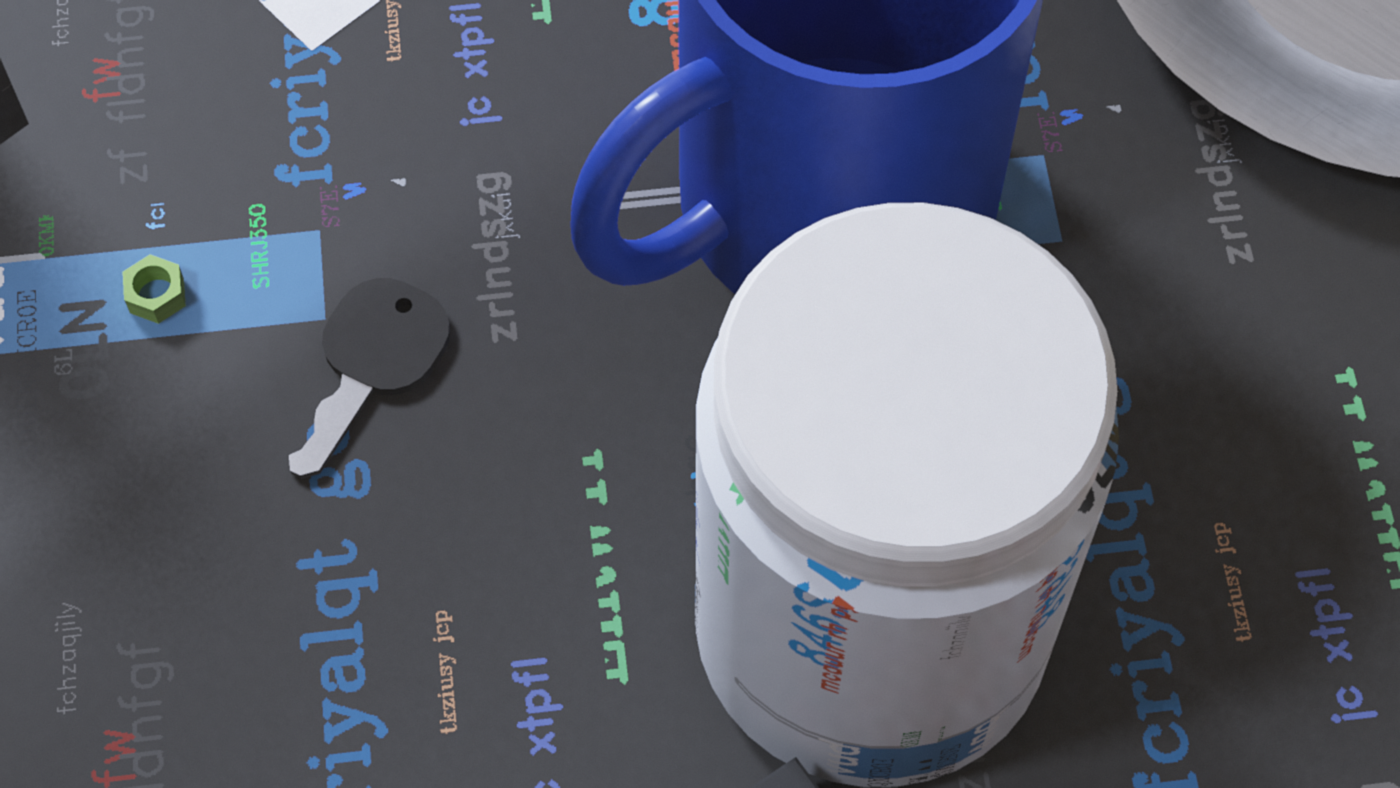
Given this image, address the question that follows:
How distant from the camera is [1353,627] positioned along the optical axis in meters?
0.539

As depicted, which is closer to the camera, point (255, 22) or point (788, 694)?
point (788, 694)

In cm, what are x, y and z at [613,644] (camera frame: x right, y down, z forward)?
(-1.9, 5.4, 53.7)

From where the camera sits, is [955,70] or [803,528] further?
[955,70]

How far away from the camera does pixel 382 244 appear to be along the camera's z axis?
581 millimetres

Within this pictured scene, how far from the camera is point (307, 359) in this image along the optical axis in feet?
1.862

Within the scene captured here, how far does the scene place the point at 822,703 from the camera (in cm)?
47.8

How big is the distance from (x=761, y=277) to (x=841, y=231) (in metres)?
0.017

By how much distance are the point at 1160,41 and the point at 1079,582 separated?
0.135 metres

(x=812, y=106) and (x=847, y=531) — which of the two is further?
(x=812, y=106)

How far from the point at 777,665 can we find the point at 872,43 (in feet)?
0.597

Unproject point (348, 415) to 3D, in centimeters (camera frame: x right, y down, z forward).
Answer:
(-7.9, 0.5, 55.8)

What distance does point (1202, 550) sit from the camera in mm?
547

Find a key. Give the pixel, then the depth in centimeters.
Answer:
[372, 358], 56.4 centimeters

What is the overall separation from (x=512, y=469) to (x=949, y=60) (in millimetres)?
140

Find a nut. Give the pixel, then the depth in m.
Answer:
[149, 274], 0.574 m

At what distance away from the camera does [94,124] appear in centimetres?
59.6

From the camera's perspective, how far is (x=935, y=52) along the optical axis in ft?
1.914

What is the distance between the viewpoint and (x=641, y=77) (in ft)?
1.975
